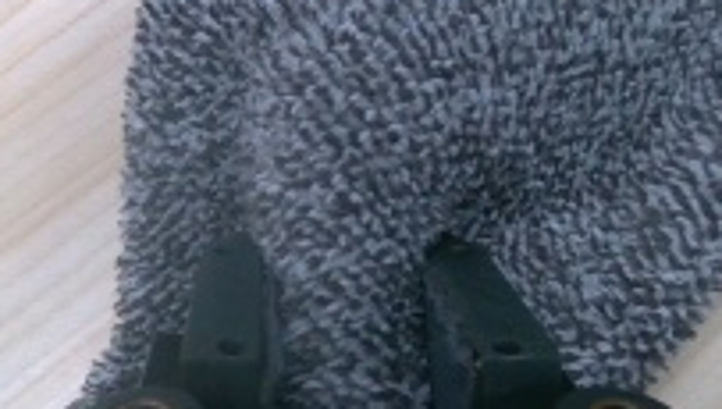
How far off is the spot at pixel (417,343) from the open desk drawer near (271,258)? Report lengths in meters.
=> Not visible.
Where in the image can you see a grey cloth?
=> (503,69)
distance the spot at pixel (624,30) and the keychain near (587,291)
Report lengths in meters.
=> No keychain in this image.
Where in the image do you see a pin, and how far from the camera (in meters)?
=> Pin not found.
